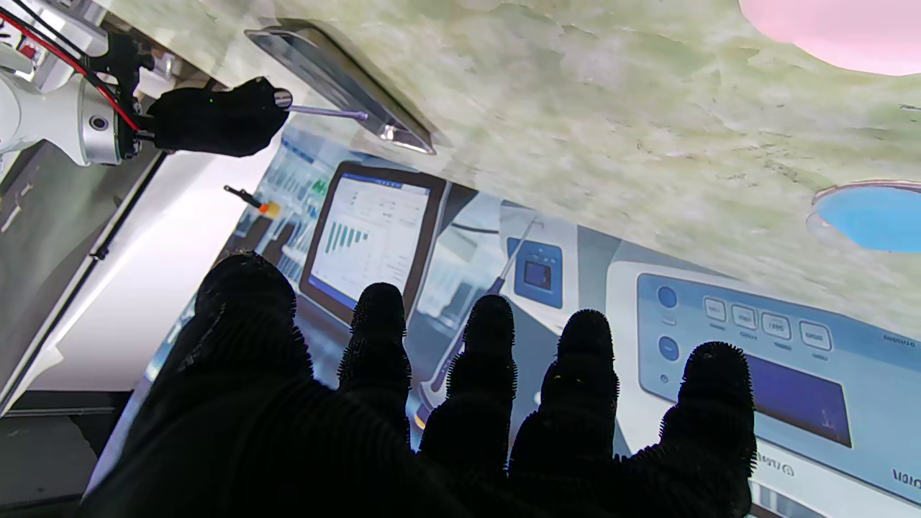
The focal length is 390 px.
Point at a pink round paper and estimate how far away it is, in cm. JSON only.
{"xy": [835, 30], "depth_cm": 12.8}
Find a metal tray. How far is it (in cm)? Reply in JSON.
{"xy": [338, 78], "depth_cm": 38.0}
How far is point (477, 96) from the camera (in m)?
0.30
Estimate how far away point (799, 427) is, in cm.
43.8
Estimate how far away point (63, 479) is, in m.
2.48
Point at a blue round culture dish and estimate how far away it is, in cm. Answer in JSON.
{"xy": [870, 216], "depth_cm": 21.1}
